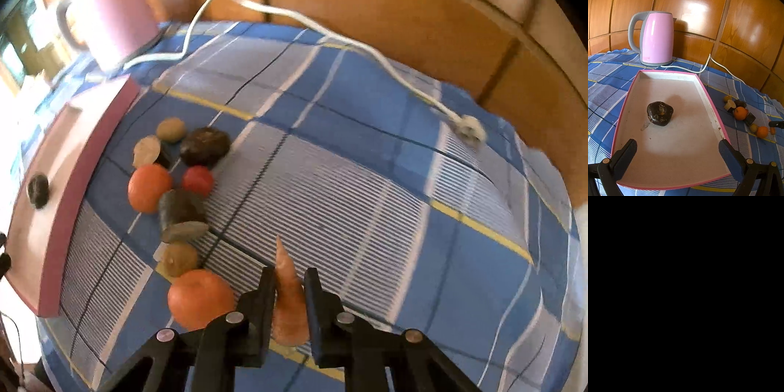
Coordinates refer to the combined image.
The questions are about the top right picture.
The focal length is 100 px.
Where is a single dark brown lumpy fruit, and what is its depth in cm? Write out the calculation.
Pixel: (660, 113)
Edges: (647, 107), (671, 118)
Apparent size = √((671 − 647)² + (118 − 107)²) = 26 px
Actual size ≈ 4.8 cm
Depth = focal length × actual size / apparent size = 100 × 4.8 / 26 = 18.5 cm
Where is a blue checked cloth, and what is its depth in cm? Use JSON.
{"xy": [597, 98], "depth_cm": 20.8}
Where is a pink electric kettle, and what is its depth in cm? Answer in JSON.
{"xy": [656, 38], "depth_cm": 29.3}
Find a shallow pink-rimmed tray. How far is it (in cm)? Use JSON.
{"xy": [626, 101], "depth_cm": 18.6}
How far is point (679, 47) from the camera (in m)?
0.47
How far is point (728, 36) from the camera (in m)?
0.34
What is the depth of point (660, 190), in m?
0.11
